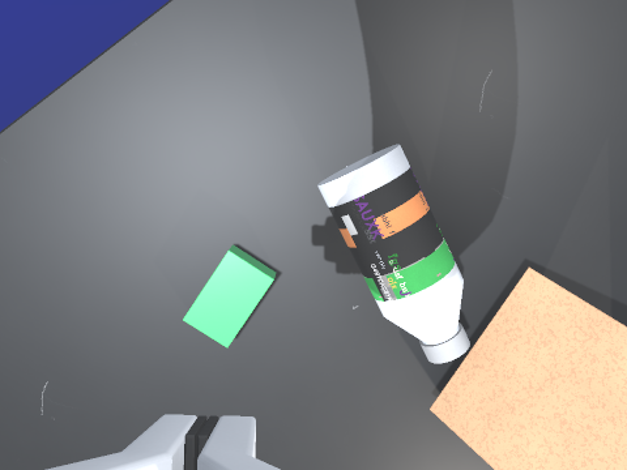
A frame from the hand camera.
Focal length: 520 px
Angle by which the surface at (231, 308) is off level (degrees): 0°
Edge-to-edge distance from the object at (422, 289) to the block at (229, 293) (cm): 5.5 centimeters
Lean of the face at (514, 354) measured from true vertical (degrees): 46°
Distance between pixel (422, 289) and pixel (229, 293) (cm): 12.8 centimeters
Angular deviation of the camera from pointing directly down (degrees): 10°
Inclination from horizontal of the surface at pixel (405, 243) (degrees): 7°
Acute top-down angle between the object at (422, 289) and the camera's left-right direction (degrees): 63°
